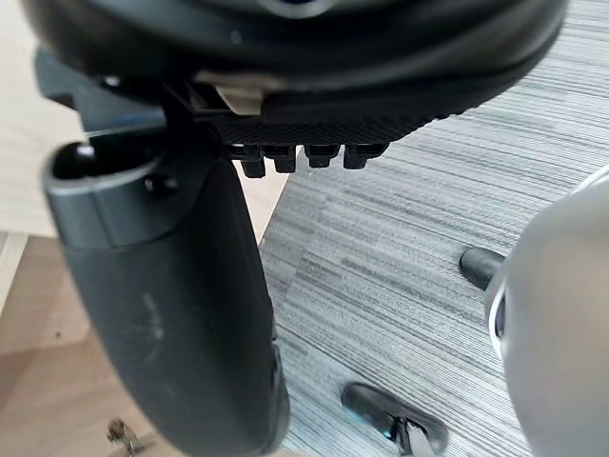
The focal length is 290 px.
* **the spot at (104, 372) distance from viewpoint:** 26.3 inches.
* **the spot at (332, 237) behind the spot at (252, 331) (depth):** 22.6 inches.
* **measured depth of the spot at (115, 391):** 25.0 inches.
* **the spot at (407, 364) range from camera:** 21.3 inches.
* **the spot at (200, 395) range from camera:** 2.5 inches.
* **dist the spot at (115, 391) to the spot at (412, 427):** 24.7 inches.
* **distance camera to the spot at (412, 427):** 19.4 inches.
